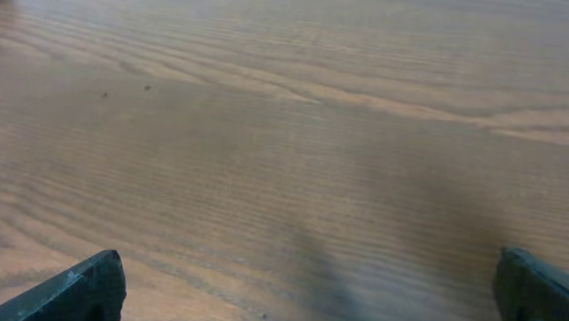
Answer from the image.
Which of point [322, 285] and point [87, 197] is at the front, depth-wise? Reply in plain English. Point [322, 285], I think.
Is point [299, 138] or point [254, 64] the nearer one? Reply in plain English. I'd say point [299, 138].
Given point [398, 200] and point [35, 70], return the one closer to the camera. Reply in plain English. Point [398, 200].
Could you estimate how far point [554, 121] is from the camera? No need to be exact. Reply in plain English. Roughly 11 inches.
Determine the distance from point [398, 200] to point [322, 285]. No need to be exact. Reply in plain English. Looks like 3 inches.
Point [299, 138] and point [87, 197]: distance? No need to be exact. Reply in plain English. Best guess: 6 inches.
